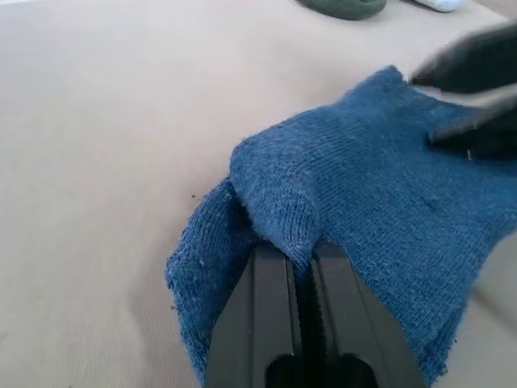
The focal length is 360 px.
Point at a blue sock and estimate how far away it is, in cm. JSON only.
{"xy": [346, 173], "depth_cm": 12.2}
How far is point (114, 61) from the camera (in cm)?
17.2
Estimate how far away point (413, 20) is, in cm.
28.0
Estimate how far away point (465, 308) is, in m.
0.108
